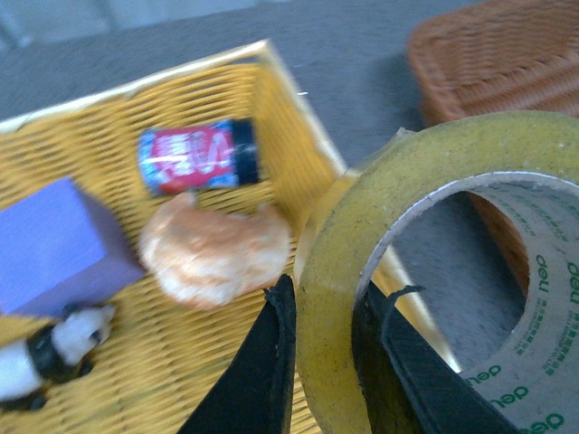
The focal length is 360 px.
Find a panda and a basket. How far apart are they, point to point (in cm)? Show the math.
Panda: pixel (51, 354), depth: about 19.4 cm
Basket: pixel (491, 56), depth: about 30.8 cm
Offset in the image plane: about 37.2 cm
Depth offset = 30.8 - 19.4 = 11.4 cm
Straight-line distance = sqrt(offset in the image plane^2 + depth offset^2) = sqrt(37.2^2 + 11.4^2) = 38.9 cm
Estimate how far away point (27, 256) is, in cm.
18.9
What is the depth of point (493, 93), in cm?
31.5
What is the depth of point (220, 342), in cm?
24.1
